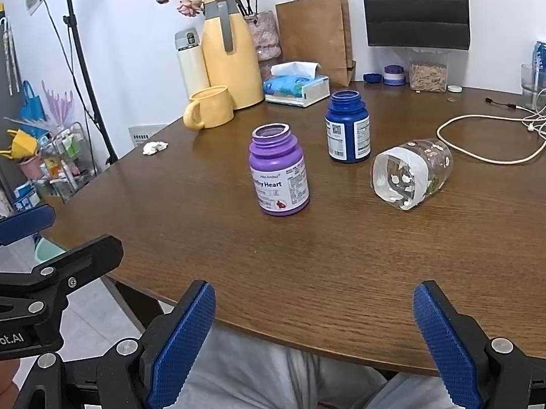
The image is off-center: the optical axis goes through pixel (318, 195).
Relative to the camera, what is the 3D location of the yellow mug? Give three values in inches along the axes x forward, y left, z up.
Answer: (25.4, 9.3, 8.0)
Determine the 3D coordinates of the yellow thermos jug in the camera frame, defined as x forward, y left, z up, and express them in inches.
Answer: (26.2, 7.8, 13.8)
